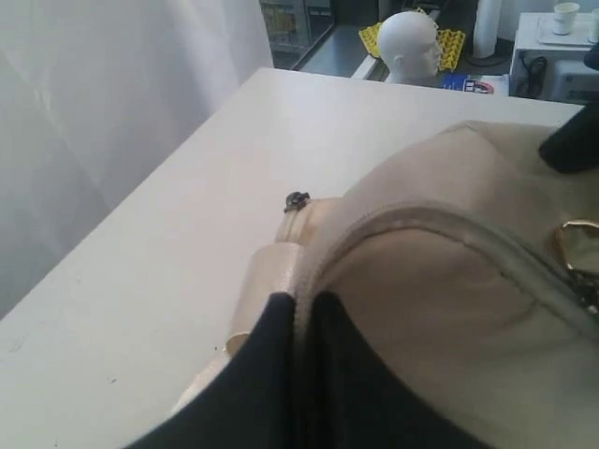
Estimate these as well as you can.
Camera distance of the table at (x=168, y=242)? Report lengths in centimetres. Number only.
48.1
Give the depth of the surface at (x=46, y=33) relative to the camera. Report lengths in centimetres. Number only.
51.2
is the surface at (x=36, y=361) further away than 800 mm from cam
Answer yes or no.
no
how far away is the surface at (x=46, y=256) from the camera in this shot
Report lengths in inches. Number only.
21.9
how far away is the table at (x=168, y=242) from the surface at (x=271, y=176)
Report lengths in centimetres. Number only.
13.8
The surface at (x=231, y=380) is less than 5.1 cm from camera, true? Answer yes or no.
no
